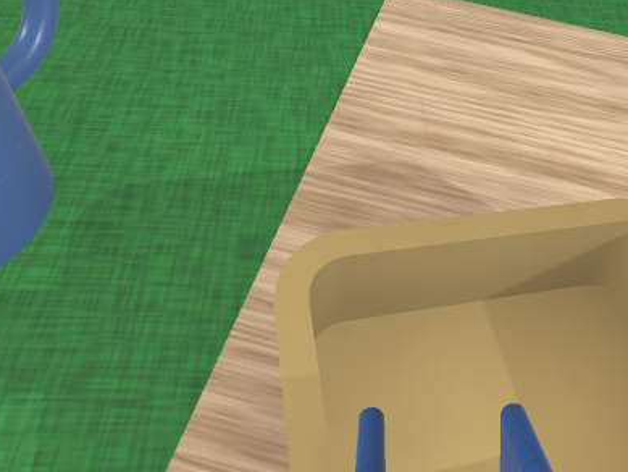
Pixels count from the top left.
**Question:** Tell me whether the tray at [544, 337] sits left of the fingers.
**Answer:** no

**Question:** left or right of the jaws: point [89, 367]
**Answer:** left

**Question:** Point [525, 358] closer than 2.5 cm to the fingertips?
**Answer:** no

